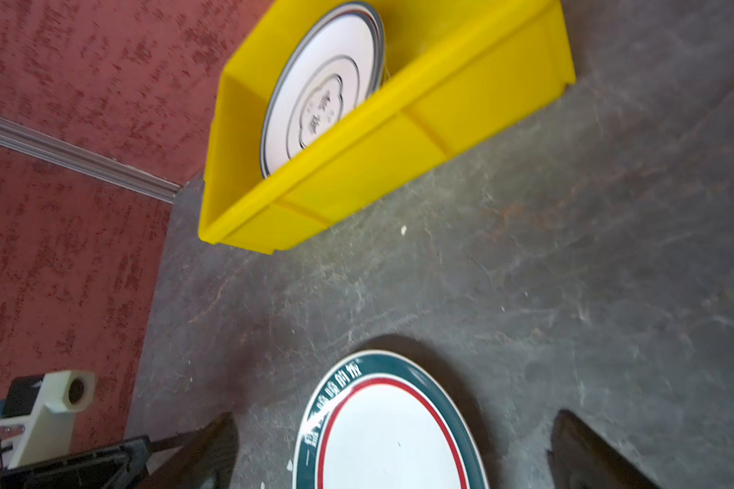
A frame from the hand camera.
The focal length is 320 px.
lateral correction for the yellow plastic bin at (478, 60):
right
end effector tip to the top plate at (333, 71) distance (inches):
14
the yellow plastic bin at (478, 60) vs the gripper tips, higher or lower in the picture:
higher
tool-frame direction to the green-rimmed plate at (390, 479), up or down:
down
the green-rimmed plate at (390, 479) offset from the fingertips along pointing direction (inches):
3
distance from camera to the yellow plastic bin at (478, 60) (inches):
7
